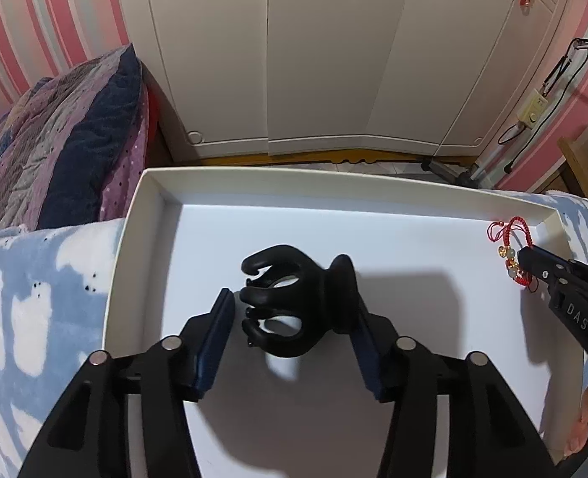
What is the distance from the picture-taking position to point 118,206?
48.7 cm

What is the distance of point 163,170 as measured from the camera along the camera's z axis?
4.70 inches

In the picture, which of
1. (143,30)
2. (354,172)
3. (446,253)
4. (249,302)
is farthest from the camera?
(354,172)

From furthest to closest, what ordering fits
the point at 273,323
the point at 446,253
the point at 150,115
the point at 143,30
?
the point at 150,115 → the point at 143,30 → the point at 446,253 → the point at 273,323

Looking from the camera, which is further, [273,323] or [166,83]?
[166,83]

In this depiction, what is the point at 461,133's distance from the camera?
0.965m

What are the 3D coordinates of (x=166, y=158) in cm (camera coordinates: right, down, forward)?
(-49.9, -31.3, 89.3)

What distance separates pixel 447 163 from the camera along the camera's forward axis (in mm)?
1204

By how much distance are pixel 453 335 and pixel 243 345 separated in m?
0.124

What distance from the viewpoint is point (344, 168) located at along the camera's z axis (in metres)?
1.173

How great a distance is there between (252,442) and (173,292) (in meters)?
0.091

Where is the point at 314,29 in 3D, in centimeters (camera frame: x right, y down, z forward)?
(6.2, -59.8, 56.1)

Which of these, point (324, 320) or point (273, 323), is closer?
point (324, 320)

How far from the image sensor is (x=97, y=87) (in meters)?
0.531

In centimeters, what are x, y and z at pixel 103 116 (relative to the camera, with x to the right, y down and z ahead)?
(-49.0, -31.1, 47.6)

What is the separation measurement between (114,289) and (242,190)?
84mm

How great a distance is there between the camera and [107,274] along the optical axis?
12.7 cm

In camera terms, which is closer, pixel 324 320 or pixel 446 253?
pixel 324 320

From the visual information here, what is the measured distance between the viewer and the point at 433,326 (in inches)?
5.20

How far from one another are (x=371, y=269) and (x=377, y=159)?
1170 millimetres

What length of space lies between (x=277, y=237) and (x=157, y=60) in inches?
31.04

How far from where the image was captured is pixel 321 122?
916 millimetres

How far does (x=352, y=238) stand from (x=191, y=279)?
0.308 feet
